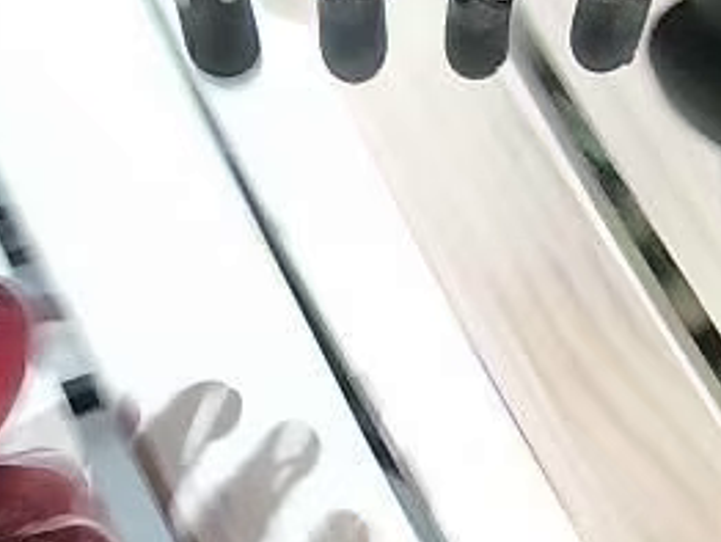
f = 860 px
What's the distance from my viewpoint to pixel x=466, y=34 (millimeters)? 168mm, roughly.
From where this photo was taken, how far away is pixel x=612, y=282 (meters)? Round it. The camera is 0.27m from pixel x=612, y=282.
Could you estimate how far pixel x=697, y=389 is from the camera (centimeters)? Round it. I'd estimate 26cm.
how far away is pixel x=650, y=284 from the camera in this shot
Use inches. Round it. About 10in from the camera.
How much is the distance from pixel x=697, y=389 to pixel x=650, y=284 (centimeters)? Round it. The distance is about 3cm.
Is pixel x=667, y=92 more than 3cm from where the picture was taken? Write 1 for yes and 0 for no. 1
